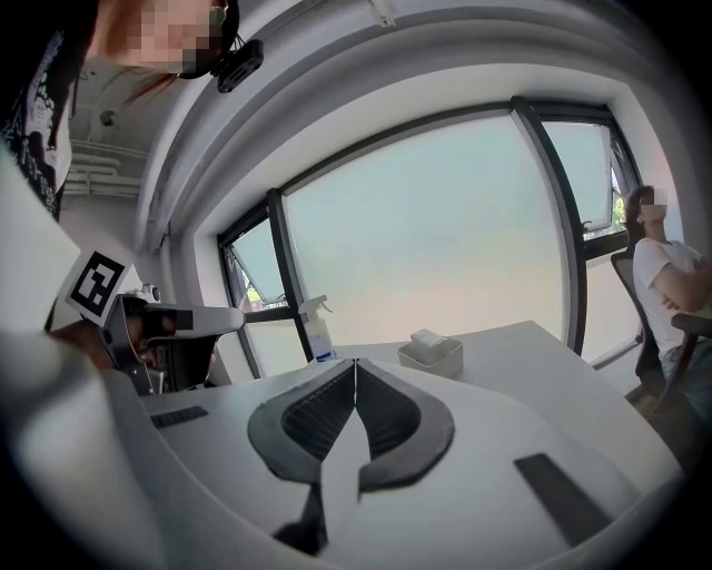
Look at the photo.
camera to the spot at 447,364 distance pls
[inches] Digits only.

13.0

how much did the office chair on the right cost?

I can't tell the chair's price from a photo.

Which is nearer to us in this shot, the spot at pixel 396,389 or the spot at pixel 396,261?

spot at pixel 396,389

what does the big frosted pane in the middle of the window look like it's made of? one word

Glass

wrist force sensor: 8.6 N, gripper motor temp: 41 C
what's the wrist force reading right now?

The wrist force sensor reads 8.6 N.

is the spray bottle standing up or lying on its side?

The spray bottle is standing upright.

